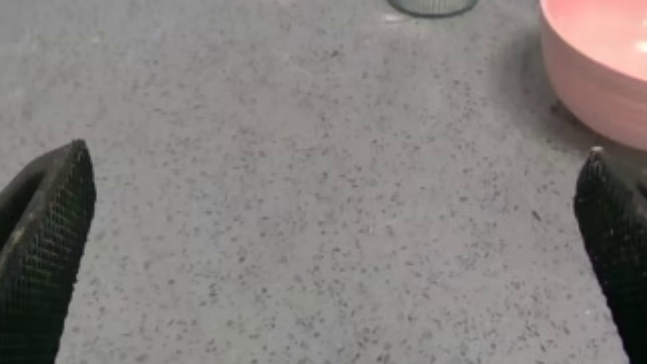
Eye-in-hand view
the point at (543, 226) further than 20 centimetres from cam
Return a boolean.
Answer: true
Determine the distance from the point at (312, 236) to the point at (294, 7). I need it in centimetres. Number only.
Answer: 24.0
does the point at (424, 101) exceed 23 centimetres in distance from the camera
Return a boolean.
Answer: true
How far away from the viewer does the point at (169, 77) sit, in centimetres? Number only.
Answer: 45.7
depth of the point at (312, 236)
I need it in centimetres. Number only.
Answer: 34.5
